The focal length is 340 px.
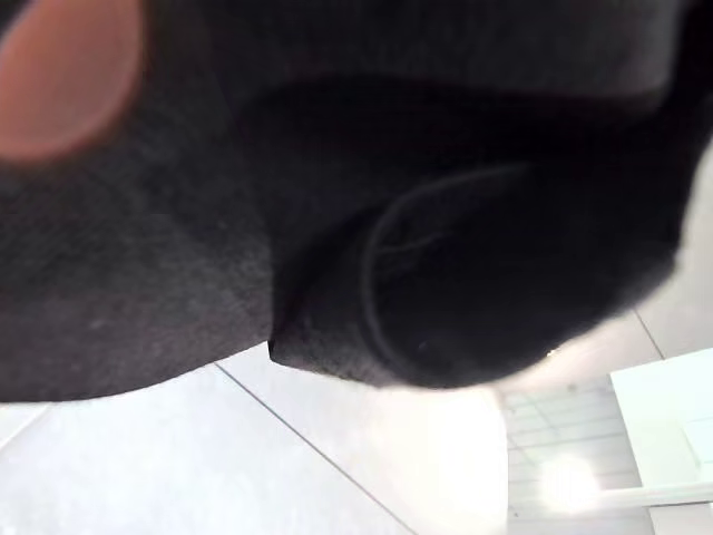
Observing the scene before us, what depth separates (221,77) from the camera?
4.3 cm

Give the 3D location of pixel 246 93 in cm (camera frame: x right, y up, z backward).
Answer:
(-1.5, 2.4, -4.3)

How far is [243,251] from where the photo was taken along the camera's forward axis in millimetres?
64

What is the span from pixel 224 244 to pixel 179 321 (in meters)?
0.02

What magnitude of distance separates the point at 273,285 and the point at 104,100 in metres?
0.04

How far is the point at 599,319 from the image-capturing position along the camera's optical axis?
0.176 ft

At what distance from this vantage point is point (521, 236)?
0.06 m

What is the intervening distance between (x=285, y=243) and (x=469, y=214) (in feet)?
0.12

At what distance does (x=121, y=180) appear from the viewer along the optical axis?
0.166 feet

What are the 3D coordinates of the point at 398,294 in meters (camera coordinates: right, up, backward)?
(0.006, -0.003, -0.062)

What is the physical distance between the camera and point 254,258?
65 mm

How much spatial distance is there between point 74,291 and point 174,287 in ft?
0.05

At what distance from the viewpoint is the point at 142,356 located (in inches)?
2.88

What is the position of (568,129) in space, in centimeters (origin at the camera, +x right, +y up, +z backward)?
(3.6, 2.6, -6.0)

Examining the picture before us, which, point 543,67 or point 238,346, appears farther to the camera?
point 238,346

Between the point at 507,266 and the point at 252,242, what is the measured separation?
5.1cm

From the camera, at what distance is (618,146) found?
6.1cm

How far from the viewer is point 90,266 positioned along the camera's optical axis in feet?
0.19

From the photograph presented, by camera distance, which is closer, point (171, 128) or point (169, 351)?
point (171, 128)

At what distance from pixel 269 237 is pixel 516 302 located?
0.05m
